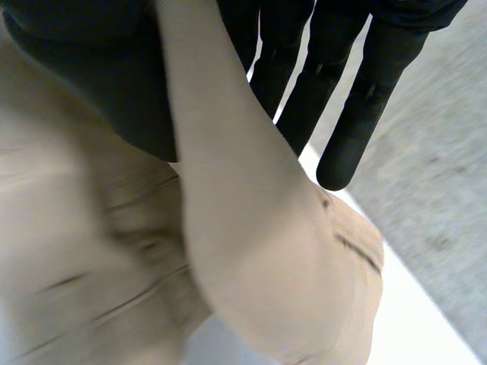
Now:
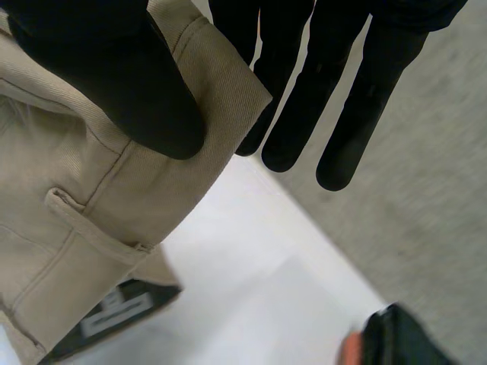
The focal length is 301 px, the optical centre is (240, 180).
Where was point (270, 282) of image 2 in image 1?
out of view
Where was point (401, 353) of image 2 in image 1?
out of view
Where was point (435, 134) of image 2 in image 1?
out of view
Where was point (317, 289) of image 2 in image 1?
out of view
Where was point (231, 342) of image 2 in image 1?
out of view
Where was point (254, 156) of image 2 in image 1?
hidden
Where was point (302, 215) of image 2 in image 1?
[400, 266]
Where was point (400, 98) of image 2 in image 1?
out of view
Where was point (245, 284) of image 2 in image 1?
out of view
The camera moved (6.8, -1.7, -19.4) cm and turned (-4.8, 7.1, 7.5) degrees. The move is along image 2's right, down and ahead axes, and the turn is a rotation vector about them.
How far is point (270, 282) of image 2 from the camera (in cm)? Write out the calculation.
Same point in image 1: out of view, so can't triangulate
Depth by eye ≈ 48.2 cm
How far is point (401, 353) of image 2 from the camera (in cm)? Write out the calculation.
Same point in image 1: out of view, so can't triangulate
Depth by eye ≈ 33.1 cm
